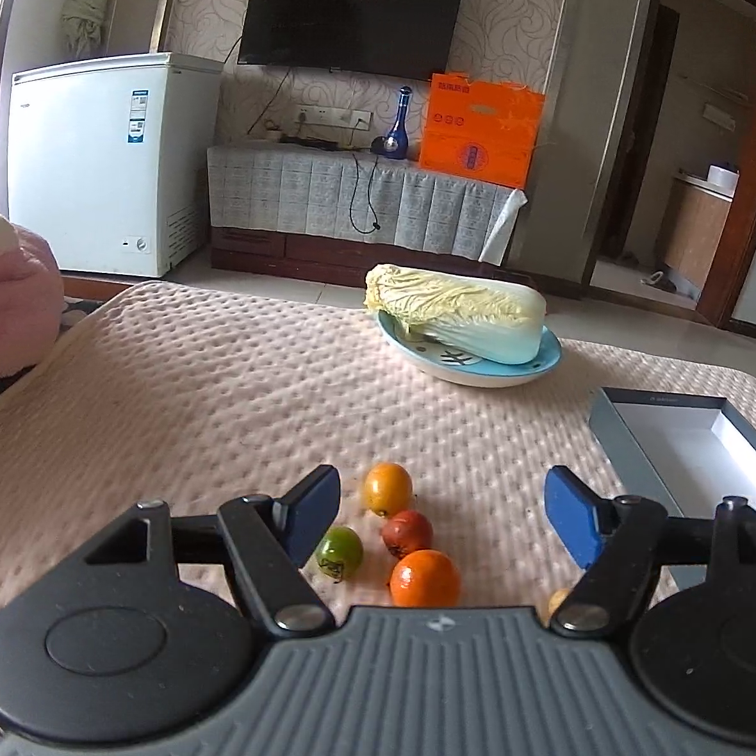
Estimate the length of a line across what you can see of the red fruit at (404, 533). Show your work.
Real span ~ 3.0 cm
Endpoints: (383, 541), (431, 524)
Span in pixels = sqrt((431 - 383)**2 + (541 - 524)**2) = 51 px
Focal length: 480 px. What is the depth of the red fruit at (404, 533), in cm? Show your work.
Depth = focal length * real span / span in pixels = 480 * 3.0 / 51 = 28.2 cm
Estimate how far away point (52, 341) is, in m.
0.336
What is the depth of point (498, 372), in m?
0.490
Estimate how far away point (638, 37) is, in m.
1.691
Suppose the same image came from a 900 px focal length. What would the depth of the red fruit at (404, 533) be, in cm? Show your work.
Depth = focal length * real span / span in pixels = 900 * 3.0 / 51 = 52.9 cm
